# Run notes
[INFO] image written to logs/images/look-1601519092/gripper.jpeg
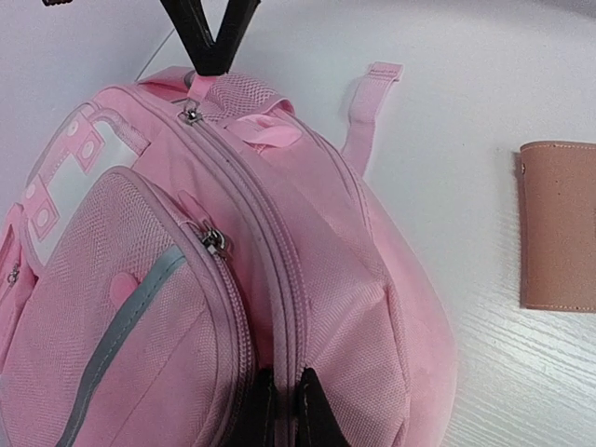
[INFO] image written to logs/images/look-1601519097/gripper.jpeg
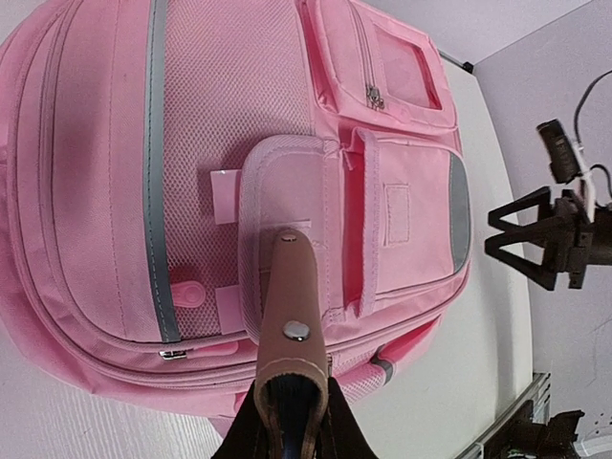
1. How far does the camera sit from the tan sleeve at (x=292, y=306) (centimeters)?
9.5
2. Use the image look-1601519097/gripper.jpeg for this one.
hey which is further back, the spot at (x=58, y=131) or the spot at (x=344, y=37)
spot at (x=344, y=37)
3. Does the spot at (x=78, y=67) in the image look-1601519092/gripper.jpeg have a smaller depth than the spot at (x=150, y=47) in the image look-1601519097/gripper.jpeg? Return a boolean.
False
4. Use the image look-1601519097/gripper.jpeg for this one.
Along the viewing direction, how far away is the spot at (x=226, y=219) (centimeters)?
15.6
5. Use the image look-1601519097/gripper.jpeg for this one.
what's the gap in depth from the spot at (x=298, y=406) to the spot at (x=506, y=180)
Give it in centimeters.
51.5
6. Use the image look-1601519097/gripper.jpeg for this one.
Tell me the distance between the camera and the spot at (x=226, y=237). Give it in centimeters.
15.7
